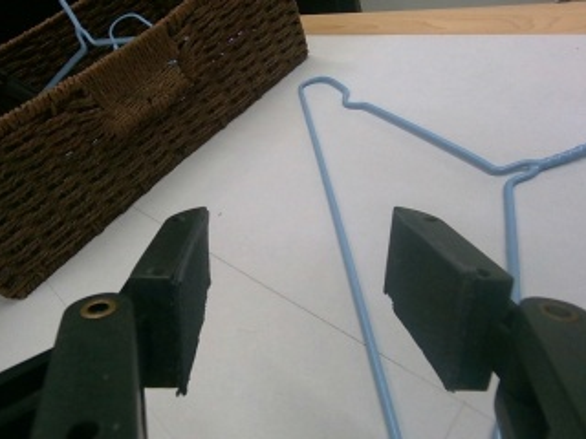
Q: Is the gap between the camera and the surface at (x=379, y=300) smaller than 15 cm? Reply YES or NO.
A: NO
Q: Give me the range from the camera to the surface at (x=136, y=231).
A: The depth is 31.4 cm.
Q: For this image, is the camera closer to the surface at (x=434, y=30) or not, when compared with the surface at (x=433, y=401)? Reply YES or NO.
A: NO
Q: what is distance of the surface at (x=396, y=90) to the camera
A: Maybe 34.1 cm.
Q: Need the farther of the surface at (x=43, y=110) and the surface at (x=77, y=182) from the camera.
A: That would be the surface at (x=77, y=182).
Q: I'm wondering how far the surface at (x=434, y=30) is from the surface at (x=136, y=231).
A: My estimate is 36.4 cm.
Q: What's the as-the-crow-flies distance from the surface at (x=396, y=90) to the surface at (x=43, y=110)?
A: I'd say 27.3 cm.
